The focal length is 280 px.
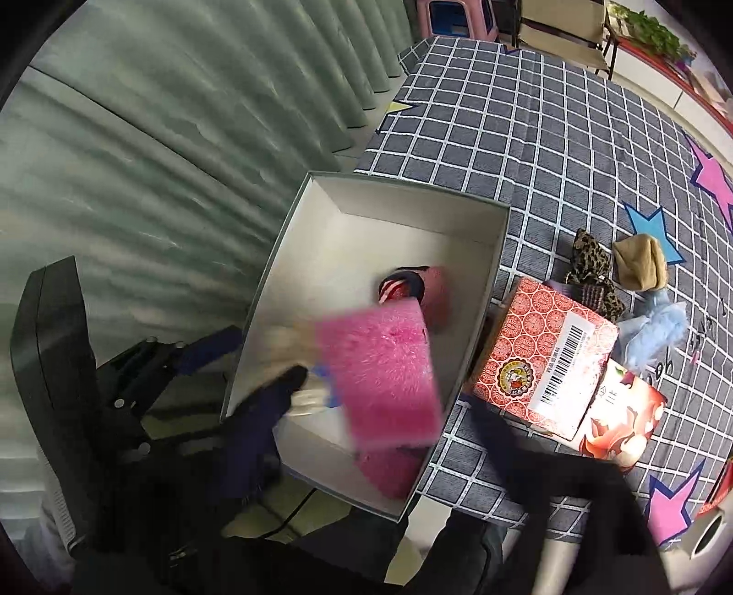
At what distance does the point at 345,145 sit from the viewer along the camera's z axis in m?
1.01

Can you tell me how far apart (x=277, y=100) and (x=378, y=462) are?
0.90 metres

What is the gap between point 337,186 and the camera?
282 millimetres

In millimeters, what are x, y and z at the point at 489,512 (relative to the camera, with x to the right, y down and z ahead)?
(138, 229, 243)

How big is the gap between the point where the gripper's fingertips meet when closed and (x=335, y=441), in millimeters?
221

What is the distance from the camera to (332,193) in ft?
1.00

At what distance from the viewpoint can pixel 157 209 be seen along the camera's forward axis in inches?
20.32

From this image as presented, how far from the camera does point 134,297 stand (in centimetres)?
54.4

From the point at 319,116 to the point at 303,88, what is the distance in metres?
0.15

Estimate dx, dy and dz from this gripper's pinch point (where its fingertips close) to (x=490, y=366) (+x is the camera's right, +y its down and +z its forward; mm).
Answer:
(68, -6, 19)

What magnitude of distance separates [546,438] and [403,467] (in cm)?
17.0

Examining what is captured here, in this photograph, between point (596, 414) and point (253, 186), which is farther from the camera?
point (253, 186)

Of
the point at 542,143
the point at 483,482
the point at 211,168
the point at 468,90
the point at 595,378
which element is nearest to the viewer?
the point at 595,378

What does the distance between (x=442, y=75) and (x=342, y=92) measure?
0.67 meters

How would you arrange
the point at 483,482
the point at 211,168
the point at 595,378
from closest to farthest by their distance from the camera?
the point at 595,378 → the point at 483,482 → the point at 211,168

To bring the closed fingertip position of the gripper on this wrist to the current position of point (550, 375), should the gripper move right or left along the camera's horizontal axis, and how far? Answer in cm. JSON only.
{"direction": "right", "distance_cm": 10.3}

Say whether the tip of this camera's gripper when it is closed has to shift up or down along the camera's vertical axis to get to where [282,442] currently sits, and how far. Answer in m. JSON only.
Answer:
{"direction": "down", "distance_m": 0.102}

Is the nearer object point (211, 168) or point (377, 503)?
point (377, 503)

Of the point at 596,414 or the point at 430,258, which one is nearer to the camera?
the point at 596,414

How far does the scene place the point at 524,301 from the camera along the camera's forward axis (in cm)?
14.8

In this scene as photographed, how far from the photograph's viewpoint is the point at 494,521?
0.24 m

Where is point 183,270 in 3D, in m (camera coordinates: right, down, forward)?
(-0.525, -0.120, 0.665)

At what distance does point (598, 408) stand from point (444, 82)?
50.2 centimetres

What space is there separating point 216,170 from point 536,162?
71.5 centimetres

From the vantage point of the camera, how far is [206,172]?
0.58m

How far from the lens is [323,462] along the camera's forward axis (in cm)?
26.1

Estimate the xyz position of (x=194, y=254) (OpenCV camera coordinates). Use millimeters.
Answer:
(-518, -173, 710)
